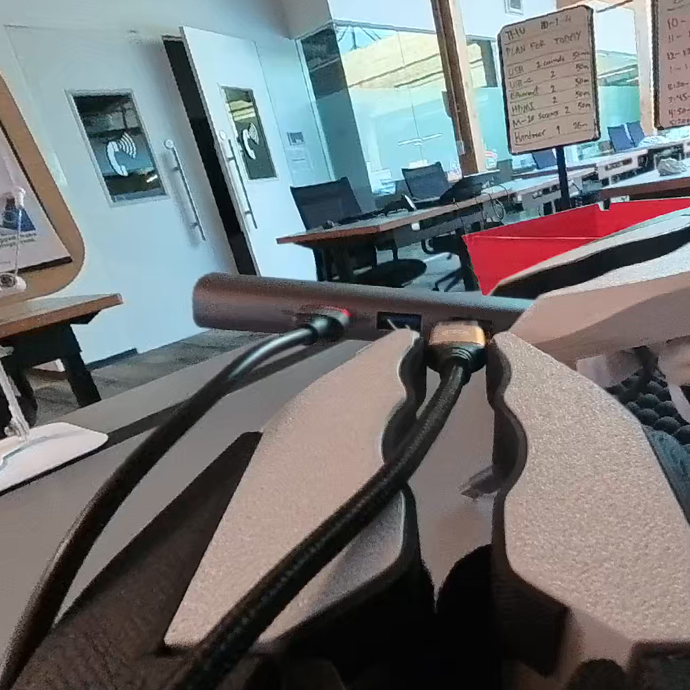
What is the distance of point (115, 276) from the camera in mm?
4929

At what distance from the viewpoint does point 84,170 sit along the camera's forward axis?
4794 mm

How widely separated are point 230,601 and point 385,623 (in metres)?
0.019

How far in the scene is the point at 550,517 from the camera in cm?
7.2

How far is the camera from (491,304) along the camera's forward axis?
156mm

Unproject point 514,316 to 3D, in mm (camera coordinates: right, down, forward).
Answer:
(51, -8, 155)

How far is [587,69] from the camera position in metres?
1.387

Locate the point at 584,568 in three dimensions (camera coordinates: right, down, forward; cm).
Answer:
(3.1, 2.9, 6.4)

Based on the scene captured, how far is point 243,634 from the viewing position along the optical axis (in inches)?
2.55

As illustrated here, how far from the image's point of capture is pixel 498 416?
97mm

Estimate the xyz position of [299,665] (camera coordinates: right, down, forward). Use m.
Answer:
(-0.004, 0.036, 0.061)

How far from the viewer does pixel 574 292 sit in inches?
5.42

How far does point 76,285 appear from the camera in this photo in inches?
187.18
